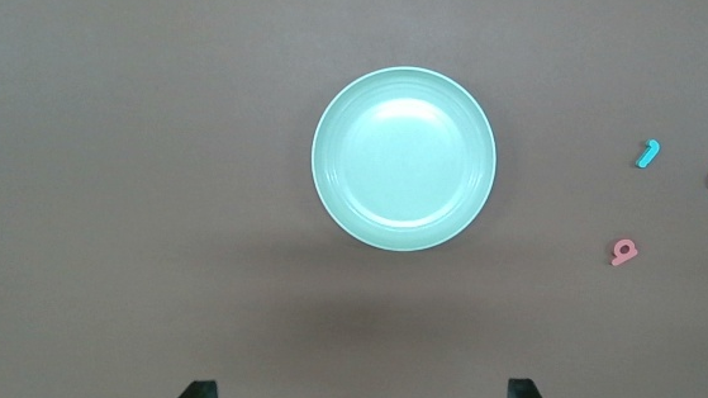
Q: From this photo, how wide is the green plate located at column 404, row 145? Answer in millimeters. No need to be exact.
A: about 198 millimeters
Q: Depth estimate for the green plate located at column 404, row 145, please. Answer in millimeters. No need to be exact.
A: about 544 millimeters
